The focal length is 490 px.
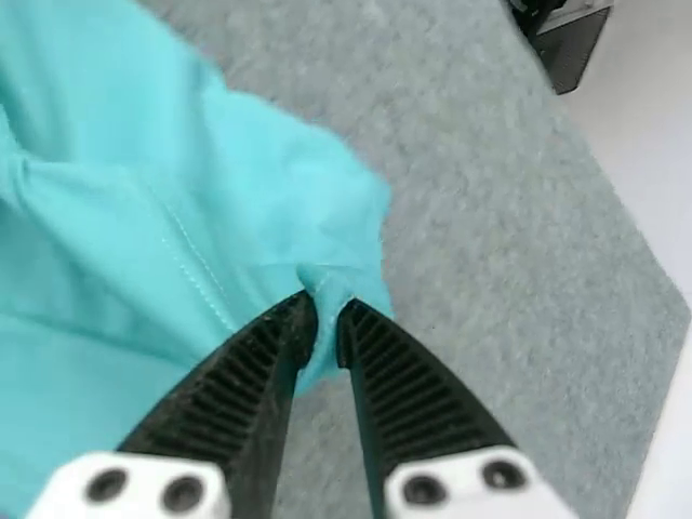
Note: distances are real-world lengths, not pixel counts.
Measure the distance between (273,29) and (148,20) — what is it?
0.242 ft

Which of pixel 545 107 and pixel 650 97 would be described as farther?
pixel 650 97

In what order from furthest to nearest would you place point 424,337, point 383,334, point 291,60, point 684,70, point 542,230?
point 684,70 → point 542,230 → point 424,337 → point 291,60 → point 383,334

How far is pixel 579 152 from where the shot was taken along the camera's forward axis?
42.6 centimetres

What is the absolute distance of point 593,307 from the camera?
431mm

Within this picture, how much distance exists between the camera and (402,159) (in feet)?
1.038

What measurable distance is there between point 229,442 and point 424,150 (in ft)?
0.895

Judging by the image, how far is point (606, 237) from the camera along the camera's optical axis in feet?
1.462

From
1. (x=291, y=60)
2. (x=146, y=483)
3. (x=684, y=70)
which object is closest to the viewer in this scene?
(x=146, y=483)

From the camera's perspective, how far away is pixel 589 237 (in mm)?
431

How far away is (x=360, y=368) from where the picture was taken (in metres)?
0.108

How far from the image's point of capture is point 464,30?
13.92 inches

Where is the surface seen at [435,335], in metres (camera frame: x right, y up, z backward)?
(0.063, -0.056, -0.327)

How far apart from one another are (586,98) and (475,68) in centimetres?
78.2

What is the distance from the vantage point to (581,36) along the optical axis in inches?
47.07

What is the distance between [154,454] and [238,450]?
0.045ft

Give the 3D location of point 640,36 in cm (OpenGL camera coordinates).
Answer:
(62.1, 44.7, -101.4)

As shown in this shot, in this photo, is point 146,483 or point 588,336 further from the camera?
point 588,336

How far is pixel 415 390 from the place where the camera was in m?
0.097

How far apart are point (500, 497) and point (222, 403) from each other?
0.052 metres

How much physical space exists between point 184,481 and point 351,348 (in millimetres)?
51

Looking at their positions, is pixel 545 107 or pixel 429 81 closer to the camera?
pixel 429 81

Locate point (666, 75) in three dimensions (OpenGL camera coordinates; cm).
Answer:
(58.9, 32.0, -88.5)
